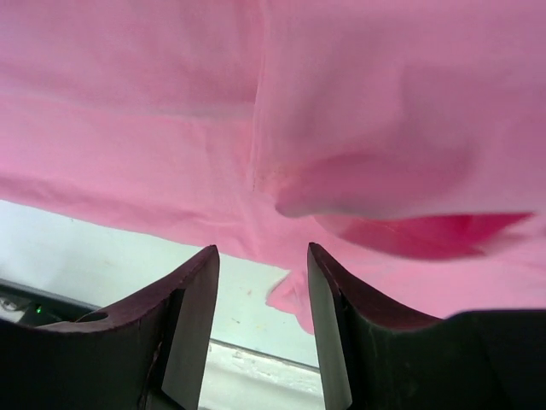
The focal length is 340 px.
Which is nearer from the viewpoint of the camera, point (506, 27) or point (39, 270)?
point (506, 27)

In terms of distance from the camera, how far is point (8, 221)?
0.331 m

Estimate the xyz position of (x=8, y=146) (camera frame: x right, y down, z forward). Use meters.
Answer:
(-0.186, -0.043, 0.233)

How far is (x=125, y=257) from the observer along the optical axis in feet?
1.039

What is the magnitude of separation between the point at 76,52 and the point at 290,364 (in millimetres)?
371

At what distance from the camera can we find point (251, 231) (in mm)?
229

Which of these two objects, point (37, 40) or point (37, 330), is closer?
point (37, 330)

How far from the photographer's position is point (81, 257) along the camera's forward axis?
0.346 m

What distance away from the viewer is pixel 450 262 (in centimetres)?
19.8

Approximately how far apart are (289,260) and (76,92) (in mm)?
167

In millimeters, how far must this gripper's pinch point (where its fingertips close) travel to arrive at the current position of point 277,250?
92

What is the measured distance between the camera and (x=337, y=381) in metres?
0.085

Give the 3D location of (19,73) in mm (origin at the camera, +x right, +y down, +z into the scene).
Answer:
(-139, -72, 181)

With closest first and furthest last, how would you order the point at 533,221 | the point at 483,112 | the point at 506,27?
the point at 506,27 < the point at 483,112 < the point at 533,221

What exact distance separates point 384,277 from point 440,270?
3.6 cm

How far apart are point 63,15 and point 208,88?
0.071 meters

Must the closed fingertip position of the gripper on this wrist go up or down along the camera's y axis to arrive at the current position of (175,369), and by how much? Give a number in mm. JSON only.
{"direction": "down", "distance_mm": 22}

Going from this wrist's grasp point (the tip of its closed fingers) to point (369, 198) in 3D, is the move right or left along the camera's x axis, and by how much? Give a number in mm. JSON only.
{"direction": "right", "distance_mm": 52}

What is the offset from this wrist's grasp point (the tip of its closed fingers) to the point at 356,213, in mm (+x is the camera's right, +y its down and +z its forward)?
(47, -16, 25)

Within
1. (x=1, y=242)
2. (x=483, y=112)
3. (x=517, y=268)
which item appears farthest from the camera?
(x=1, y=242)

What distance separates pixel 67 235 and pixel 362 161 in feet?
0.945

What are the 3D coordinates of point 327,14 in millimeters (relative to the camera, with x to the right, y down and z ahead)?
(19, -69, 119)

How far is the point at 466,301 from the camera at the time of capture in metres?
0.228

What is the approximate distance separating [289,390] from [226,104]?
434 millimetres

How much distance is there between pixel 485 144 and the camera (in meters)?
0.139

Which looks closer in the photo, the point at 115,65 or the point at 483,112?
the point at 483,112

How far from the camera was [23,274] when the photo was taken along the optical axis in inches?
17.19
